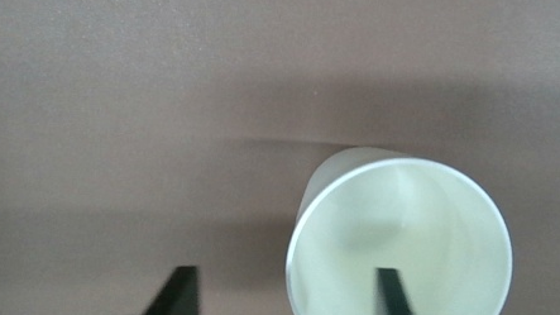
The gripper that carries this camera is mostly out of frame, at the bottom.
What two moves in the plane at right angles to the fingers would put the TCP in line with the cup? Reply in plain English. Answer: The horizontal and vertical correction to target the cup is 4.1 cm to the right and 1.4 cm up.
From the tips of the fingers, how far forward along the approach axis is the cup? Reply in plain English. Answer: Measured along the approach axis, the fingertips are short of the cup by 8.2 cm.
